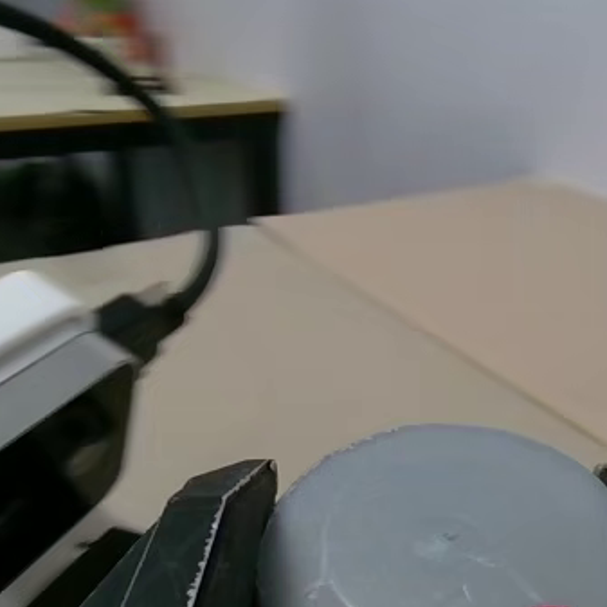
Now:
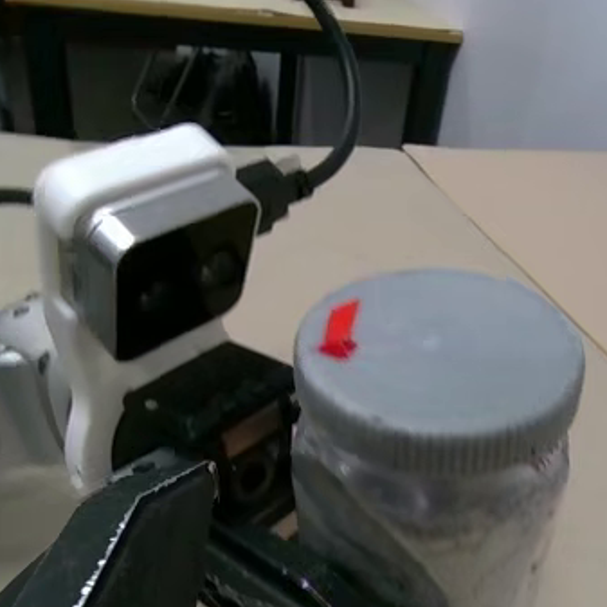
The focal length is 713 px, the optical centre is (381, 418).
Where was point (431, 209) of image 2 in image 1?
[302, 280]
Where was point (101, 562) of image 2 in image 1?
on the gripper
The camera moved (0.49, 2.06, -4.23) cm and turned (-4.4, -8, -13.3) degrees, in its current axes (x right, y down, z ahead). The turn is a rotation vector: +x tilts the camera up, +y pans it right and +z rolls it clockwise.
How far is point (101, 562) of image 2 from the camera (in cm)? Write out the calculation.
Same point in image 1: it moves with the camera, so can't triangulate
Depth ~ 6.7 cm
